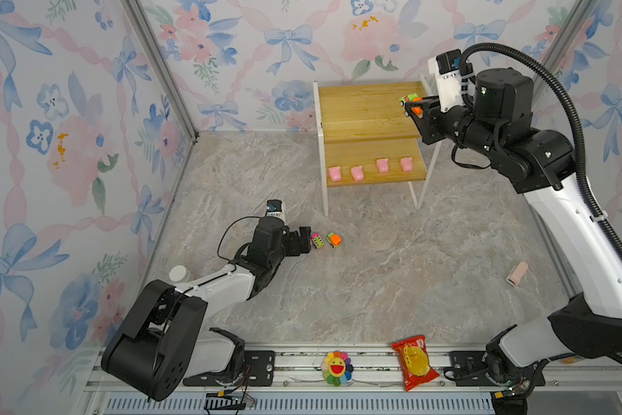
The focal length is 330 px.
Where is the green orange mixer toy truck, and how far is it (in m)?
(335, 240), 0.933 m
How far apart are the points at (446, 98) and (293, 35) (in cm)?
59.4
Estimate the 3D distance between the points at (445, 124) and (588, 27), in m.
0.672
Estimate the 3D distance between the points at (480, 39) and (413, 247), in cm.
64.4
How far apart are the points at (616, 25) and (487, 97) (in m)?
0.641
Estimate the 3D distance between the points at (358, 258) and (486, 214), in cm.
42.4
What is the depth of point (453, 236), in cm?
97.0
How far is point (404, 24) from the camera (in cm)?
94.3
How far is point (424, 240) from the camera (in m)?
0.961
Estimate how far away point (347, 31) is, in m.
0.962
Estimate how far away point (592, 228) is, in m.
0.407
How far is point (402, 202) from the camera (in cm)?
104.4
